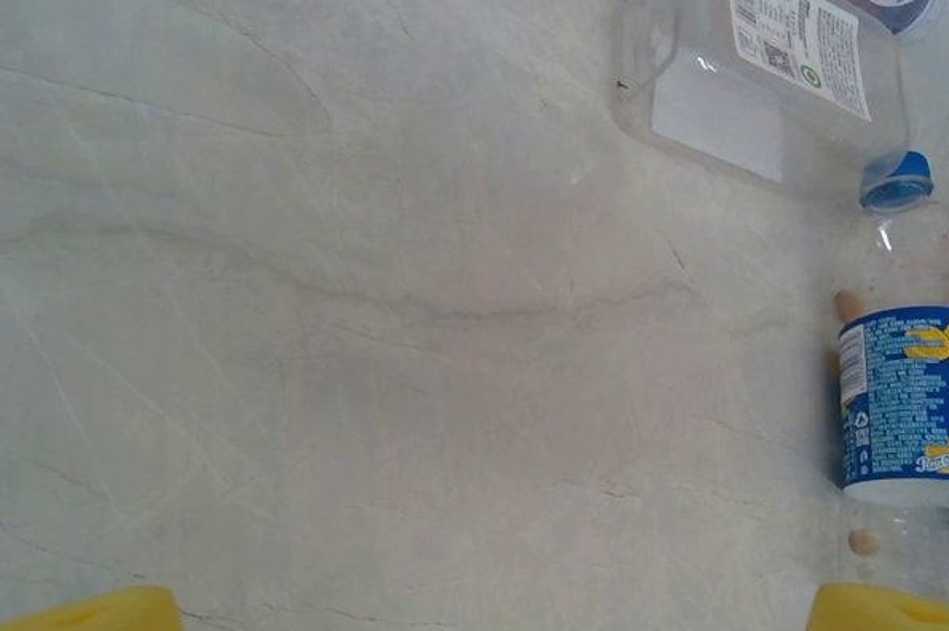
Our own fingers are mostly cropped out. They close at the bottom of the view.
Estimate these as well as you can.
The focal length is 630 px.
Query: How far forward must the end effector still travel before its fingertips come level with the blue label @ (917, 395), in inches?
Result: Approximately 6.4 in.
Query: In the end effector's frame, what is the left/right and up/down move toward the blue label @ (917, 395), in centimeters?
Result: In the gripper frame, pointing the fingers straight at the blue label @ (917, 395) calls for a shift of 18.0 cm to the right and 4.7 cm down.
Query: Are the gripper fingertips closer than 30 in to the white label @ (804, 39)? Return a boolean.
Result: true
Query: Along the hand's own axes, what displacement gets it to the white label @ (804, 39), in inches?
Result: It's 5.6 in to the right, 3.5 in up and 9.9 in forward in the gripper's frame.
